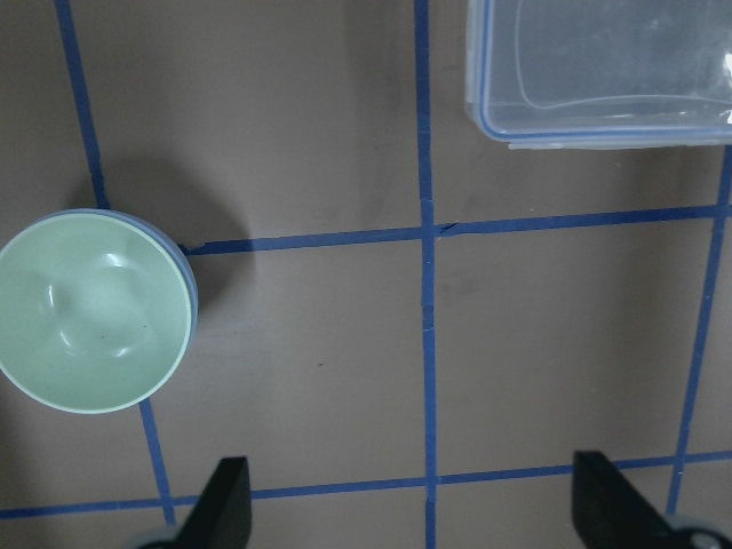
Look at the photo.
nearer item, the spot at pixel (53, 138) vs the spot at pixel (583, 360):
spot at pixel (53, 138)
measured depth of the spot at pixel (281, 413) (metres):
0.467
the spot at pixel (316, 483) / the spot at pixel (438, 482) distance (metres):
0.115
